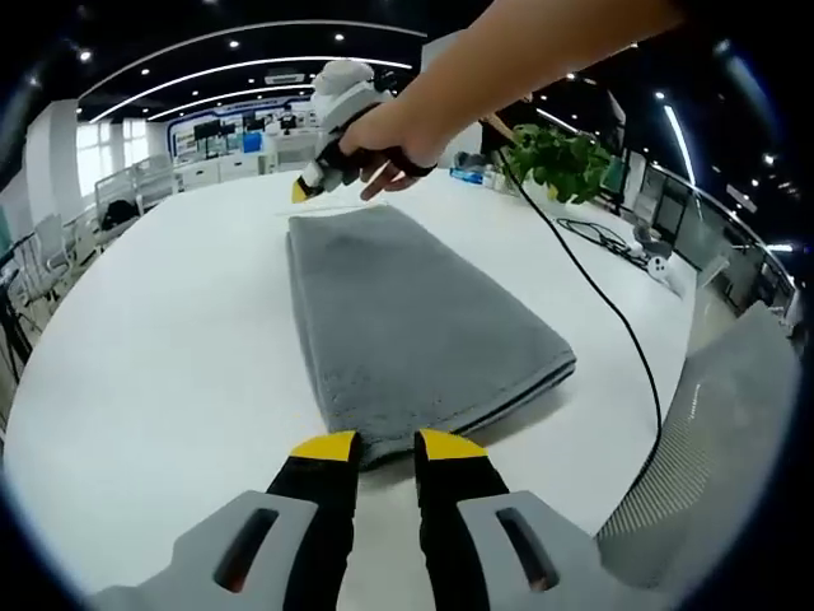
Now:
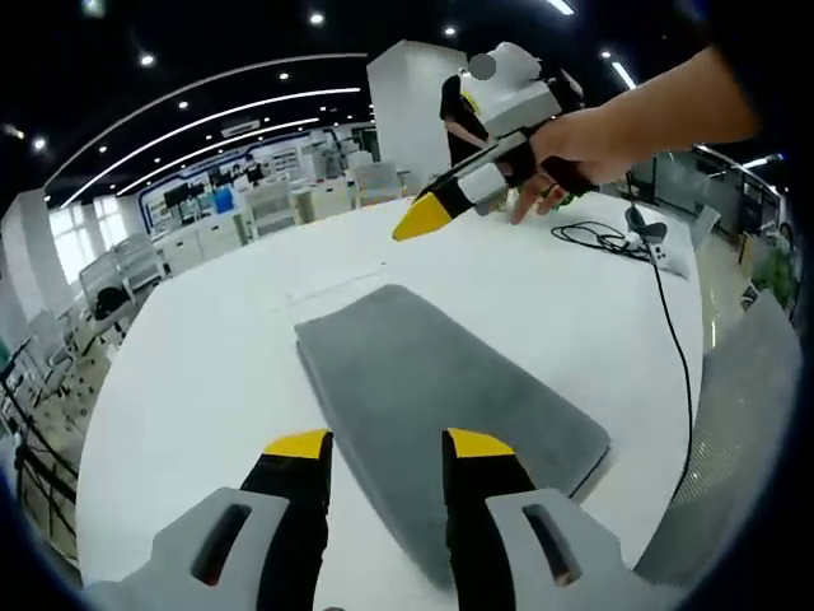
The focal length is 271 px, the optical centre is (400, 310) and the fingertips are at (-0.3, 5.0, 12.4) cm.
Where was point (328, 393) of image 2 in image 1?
[307, 286]
